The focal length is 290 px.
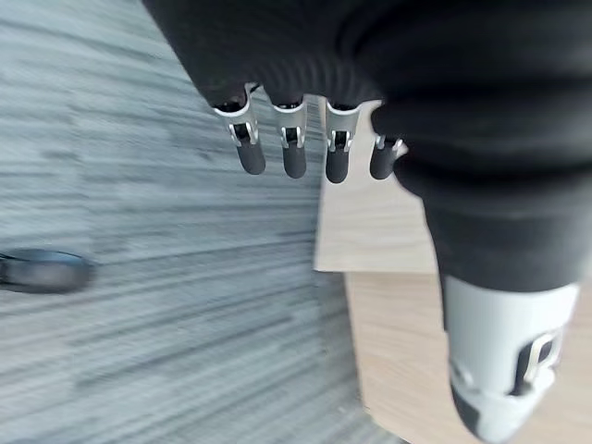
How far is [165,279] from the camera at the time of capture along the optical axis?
0.556 m

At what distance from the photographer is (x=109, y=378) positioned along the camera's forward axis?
487mm

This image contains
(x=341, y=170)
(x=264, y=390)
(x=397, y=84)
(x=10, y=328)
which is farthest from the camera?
(x=264, y=390)

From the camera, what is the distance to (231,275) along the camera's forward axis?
2.096ft

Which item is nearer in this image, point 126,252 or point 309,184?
point 126,252

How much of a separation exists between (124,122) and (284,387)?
0.655 metres

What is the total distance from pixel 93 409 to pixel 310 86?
0.604 m

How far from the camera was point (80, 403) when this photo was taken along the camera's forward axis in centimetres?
45.8

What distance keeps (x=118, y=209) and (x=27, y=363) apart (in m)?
0.269

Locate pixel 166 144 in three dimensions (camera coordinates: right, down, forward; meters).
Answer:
(-0.271, -0.188, 0.582)

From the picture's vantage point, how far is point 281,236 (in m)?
0.731

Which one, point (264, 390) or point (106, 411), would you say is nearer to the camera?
point (106, 411)

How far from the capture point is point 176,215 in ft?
1.901

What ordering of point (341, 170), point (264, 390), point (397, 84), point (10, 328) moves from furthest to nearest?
point (264, 390) → point (10, 328) → point (341, 170) → point (397, 84)

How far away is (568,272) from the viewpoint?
0.062 meters

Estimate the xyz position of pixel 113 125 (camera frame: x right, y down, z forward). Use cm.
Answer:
(-34.5, -20.7, 53.0)

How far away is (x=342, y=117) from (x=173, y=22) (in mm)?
89

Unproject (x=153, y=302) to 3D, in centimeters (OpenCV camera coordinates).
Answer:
(-27.7, 11.9, 53.9)

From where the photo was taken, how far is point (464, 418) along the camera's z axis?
86 mm

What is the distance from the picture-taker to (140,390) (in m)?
0.510

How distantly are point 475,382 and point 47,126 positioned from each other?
25.59 inches

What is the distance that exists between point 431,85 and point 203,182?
2.028ft
